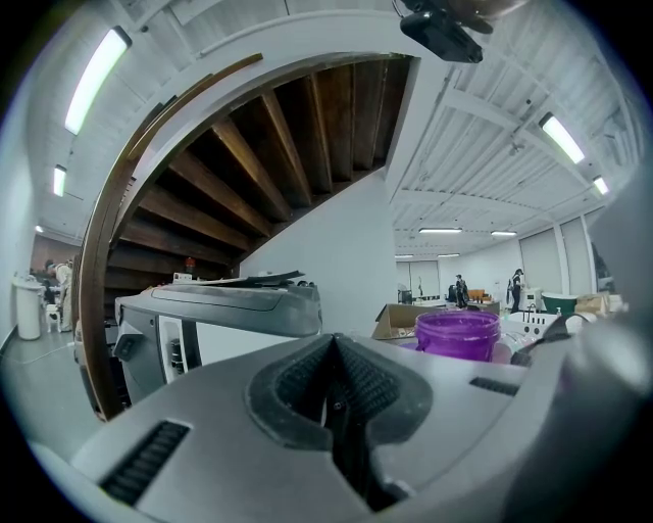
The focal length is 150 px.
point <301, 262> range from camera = 1.603 meters
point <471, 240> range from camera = 3.469 meters
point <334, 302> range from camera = 1.591 meters
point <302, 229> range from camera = 1.618 meters
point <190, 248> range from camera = 1.017 meters
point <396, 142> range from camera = 1.202 meters
